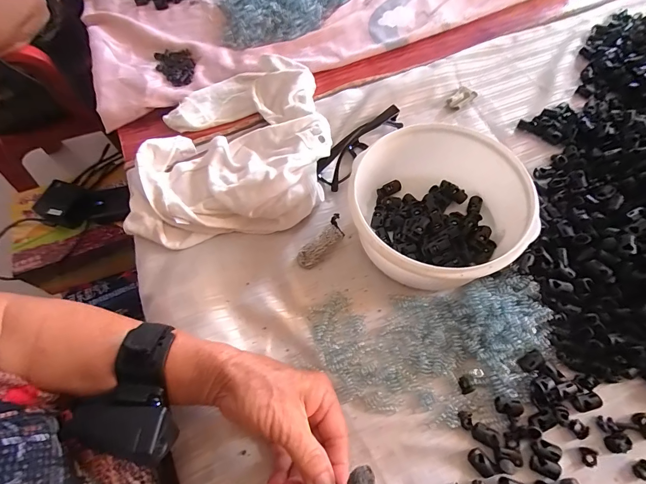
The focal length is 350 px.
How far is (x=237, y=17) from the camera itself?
57.7 cm

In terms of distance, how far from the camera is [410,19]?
0.544 m

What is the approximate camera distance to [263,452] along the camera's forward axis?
28.6 centimetres

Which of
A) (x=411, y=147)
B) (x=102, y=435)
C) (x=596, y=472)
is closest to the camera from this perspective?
(x=102, y=435)

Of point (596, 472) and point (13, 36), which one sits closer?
point (596, 472)

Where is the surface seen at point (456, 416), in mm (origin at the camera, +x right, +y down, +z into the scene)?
(112, 146, 295)

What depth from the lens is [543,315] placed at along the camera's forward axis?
30.9 centimetres

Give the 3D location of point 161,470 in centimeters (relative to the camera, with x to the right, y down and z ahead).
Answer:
(-14.5, 20.6, 31.7)

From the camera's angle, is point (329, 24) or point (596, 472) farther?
point (329, 24)

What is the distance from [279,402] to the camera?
9.83 inches

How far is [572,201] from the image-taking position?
1.207ft

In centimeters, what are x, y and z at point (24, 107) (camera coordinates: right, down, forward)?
(-58.7, -26.4, 69.1)

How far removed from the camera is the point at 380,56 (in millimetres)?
515

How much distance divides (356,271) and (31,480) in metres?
0.284

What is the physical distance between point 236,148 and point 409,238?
0.750ft

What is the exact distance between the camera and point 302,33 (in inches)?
21.66

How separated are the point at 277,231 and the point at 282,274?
5.1 cm

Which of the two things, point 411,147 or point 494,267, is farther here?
point 411,147

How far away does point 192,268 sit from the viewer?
377 mm

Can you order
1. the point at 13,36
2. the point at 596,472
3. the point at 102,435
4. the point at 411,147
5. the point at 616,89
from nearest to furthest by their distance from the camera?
the point at 102,435 → the point at 596,472 → the point at 411,147 → the point at 616,89 → the point at 13,36

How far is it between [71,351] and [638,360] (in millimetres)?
450

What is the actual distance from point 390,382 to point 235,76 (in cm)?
46.0

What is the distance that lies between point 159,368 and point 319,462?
0.135 m
